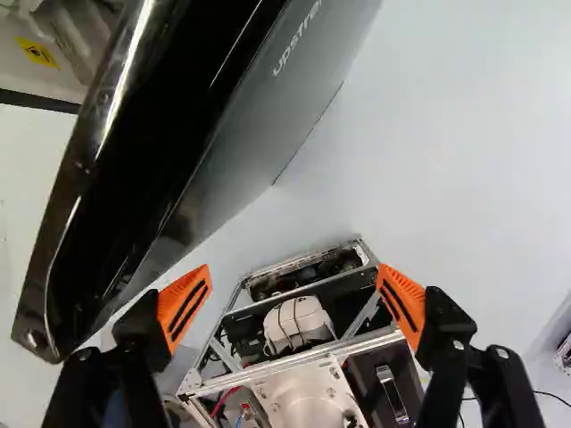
Question: how far between the spot at pixel [394, 399] and the spot at pixel [398, 334]
1) 11.7 in
2) 3.0 in
3) 4.7 in
4) 7.4 in
Answer: 4

Question: Between the spot at pixel [494, 246] and the spot at pixel [69, 84], which is at greater depth?
1) the spot at pixel [69, 84]
2) the spot at pixel [494, 246]
Answer: 2

Question: I'm wondering how far the spot at pixel [69, 84] is from the spot at pixel [304, 265].
1) 71.2 in
2) 47.5 in
3) 31.8 in
Answer: 3

